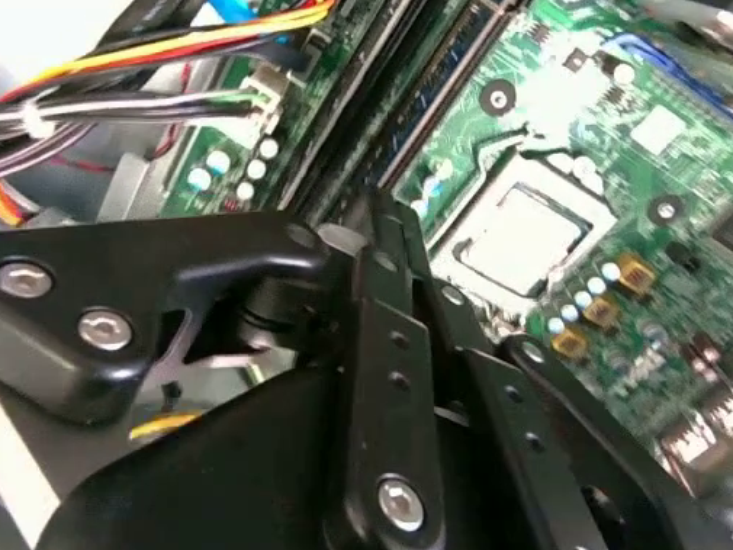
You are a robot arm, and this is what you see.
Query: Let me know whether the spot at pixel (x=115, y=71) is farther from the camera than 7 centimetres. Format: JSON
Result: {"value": true}
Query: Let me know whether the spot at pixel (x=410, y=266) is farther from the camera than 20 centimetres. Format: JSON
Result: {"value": false}
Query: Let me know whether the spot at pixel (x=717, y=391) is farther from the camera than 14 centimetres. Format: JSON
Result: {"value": true}
